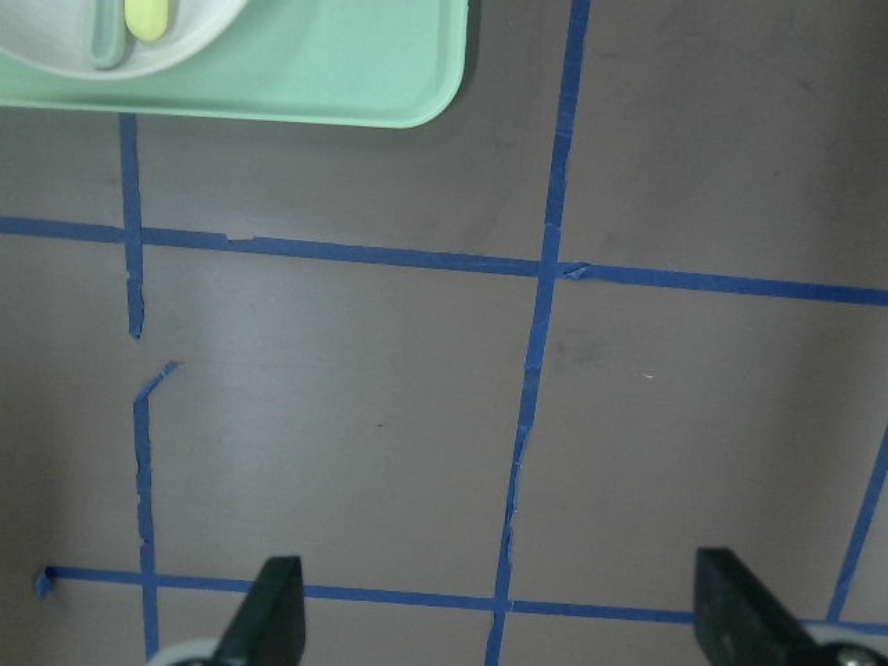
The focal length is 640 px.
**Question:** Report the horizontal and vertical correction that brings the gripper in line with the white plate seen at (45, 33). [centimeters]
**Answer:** left by 22.9 / up by 19.9

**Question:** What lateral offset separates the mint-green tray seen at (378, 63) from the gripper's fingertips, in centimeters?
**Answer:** left by 5.1

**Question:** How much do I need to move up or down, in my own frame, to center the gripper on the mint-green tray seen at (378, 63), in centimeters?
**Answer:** up by 18.4

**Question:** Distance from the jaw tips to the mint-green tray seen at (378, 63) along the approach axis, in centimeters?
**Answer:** 20.7

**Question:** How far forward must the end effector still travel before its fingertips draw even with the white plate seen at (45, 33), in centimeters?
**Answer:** 20.1

